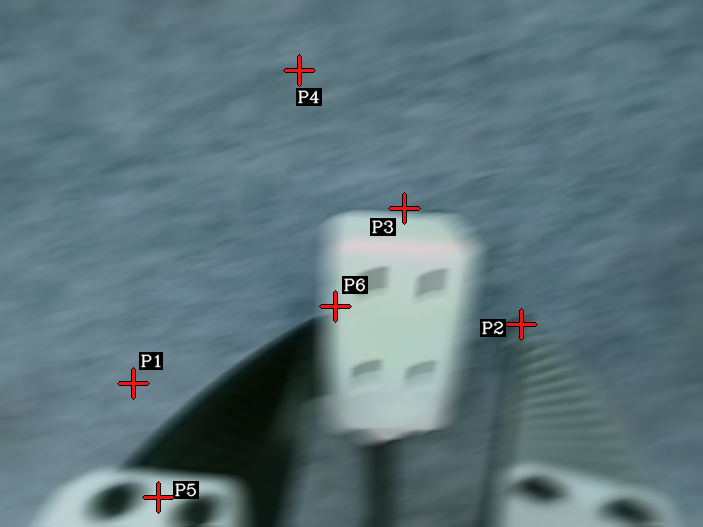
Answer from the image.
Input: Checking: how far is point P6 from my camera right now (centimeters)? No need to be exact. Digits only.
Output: 10
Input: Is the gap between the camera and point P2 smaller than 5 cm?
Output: no
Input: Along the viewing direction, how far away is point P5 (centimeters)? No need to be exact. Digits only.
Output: 7
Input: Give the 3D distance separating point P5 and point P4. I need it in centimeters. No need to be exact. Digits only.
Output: 8
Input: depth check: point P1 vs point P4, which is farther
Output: point P1
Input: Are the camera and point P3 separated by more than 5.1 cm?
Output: yes
